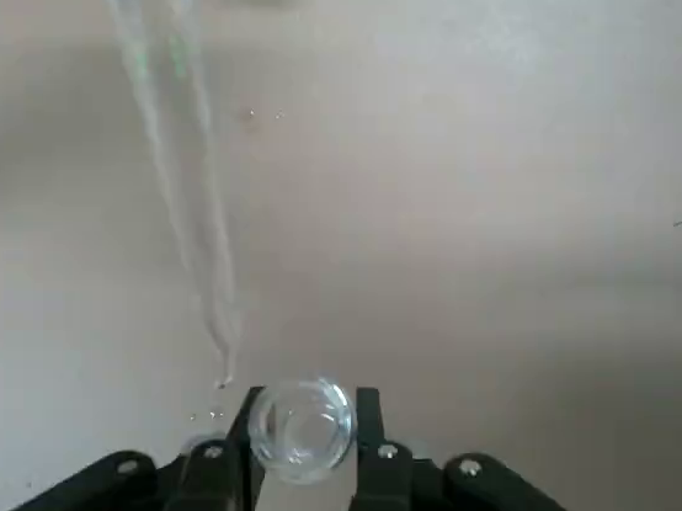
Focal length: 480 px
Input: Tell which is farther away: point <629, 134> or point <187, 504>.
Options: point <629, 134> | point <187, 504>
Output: point <629, 134>
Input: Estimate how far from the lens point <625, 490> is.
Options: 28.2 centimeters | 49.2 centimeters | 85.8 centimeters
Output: 28.2 centimeters
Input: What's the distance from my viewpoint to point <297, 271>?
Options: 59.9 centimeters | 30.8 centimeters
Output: 30.8 centimeters
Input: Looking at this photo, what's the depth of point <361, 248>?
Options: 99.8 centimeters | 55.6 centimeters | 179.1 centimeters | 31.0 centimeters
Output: 31.0 centimeters
